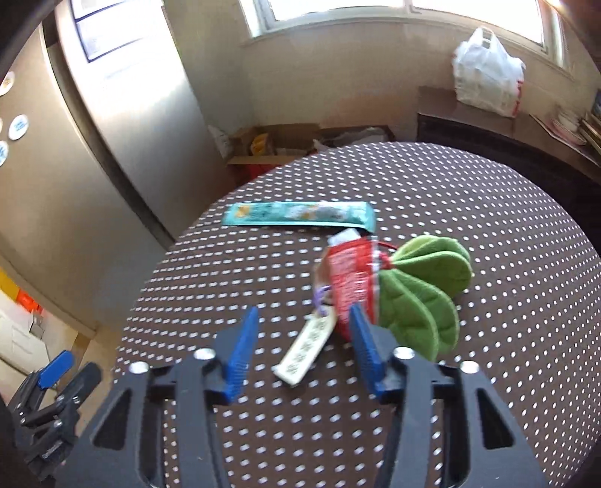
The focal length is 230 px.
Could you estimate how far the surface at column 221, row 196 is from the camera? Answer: 108.3cm
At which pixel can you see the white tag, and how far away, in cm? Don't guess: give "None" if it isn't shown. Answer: column 306, row 347, 14.1cm
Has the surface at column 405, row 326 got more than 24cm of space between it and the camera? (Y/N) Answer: N
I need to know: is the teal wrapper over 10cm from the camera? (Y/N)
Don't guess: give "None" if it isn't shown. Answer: Y
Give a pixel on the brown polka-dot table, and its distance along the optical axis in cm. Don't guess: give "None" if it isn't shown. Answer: column 470, row 210, 18.3cm
